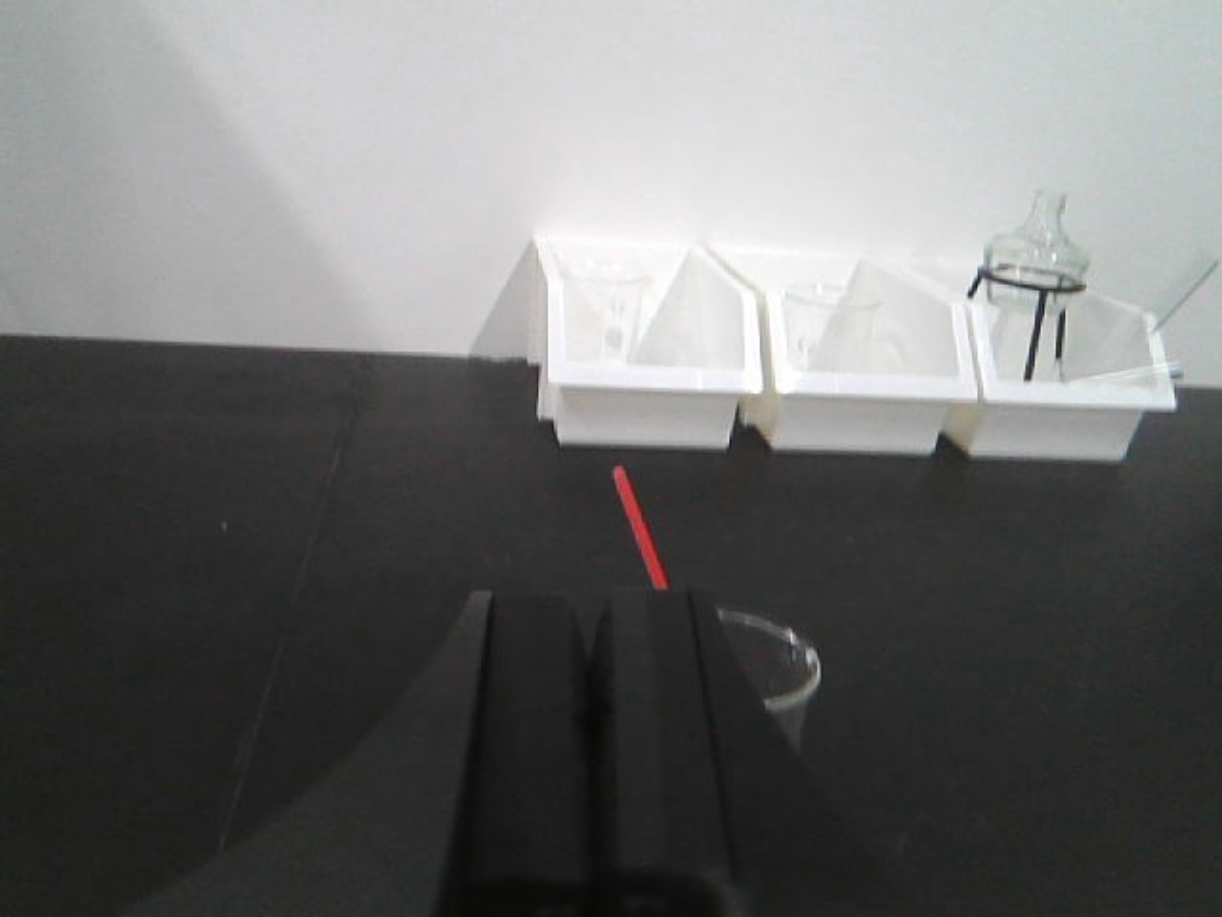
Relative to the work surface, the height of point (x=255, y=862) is 20 centimeters.
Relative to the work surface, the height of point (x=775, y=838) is 20 centimeters.
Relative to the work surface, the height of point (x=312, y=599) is 0 centimeters.
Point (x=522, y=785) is 20 centimeters above the work surface.
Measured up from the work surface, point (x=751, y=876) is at 20 centimeters.
